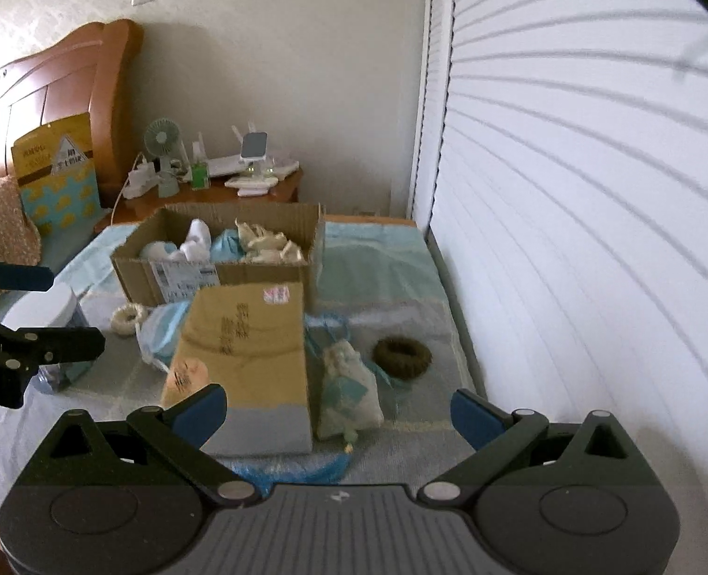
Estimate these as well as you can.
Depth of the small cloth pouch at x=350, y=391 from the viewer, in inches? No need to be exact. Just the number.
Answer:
10
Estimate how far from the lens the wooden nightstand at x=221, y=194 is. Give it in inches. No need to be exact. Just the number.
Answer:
32
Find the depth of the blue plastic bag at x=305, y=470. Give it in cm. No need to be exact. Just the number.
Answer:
21
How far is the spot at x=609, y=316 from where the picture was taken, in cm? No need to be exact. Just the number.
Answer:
14
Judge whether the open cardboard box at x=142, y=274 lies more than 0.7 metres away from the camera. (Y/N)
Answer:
N
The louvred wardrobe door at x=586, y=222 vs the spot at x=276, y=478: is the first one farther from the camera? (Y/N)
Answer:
N
